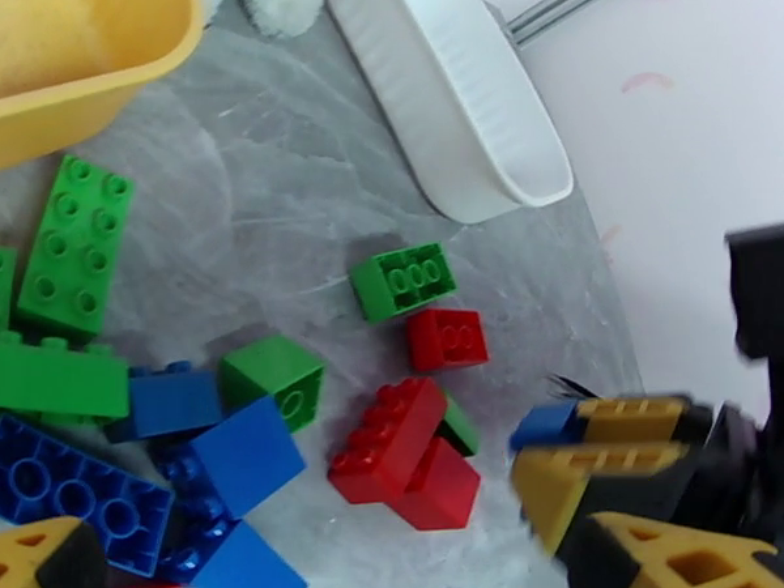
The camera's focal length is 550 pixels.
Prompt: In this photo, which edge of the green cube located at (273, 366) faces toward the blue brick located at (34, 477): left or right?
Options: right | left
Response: left

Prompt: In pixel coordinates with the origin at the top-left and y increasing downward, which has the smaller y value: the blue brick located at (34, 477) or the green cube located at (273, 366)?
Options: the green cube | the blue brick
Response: the green cube

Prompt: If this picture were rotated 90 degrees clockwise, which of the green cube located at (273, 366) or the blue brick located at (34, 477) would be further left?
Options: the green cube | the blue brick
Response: the blue brick

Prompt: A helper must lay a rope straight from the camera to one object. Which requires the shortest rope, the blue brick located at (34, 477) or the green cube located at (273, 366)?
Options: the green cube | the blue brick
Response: the blue brick

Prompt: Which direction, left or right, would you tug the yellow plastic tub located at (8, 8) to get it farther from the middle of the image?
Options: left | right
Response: left

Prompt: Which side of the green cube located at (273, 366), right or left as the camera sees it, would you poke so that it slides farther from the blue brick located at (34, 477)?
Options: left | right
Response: left

